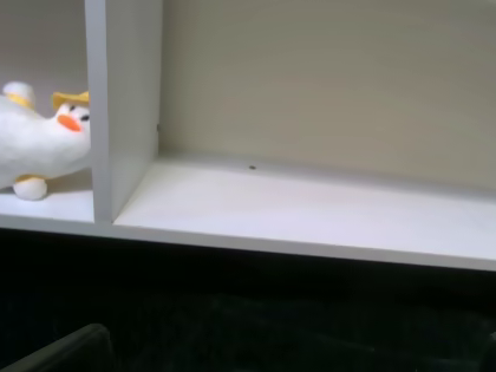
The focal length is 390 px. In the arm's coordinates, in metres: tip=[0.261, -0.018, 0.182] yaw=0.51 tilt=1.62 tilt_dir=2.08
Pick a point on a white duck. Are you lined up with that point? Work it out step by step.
White duck: at (4, 148)
Where the gripper would land if lowered vertically: below the picture
Gap right in the picture ≈ -0.223 m
Gap up in the picture ≈ 0.206 m
Picture right, in the arm's axes = (cos(yaw), sin(yaw)) = (cos(0.51), sin(0.51)) = (0.873, 0.488)
Picture up, in the arm's axes = (-sin(yaw), cos(yaw)) = (-0.488, 0.873)
Move = gap right * picture right + gap up * picture up = -0.223 * (0.873, 0.488) + 0.206 * (-0.488, 0.873) = (-0.295, 0.071) m
New position = tip + move = (0.261, -0.018) + (-0.295, 0.071) = (-0.034, 0.053) m
Length of the move = sqrt((-0.295)^2 + 0.071^2) = 0.303 m
Lined up (within 0.02 m)? 0.303 >= 0.02, so no
